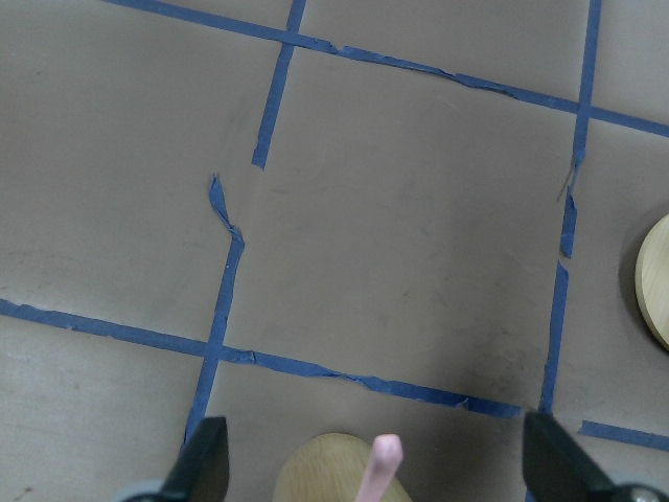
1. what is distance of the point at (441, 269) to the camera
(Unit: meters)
Around 0.352 m
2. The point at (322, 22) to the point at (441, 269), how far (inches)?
Around 8.2 in
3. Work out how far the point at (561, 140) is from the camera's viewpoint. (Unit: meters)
Around 0.375 m
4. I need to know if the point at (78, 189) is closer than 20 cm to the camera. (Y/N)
N
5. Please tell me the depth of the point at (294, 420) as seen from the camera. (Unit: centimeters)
Around 32.9 cm
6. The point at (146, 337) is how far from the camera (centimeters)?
Around 32.8 cm
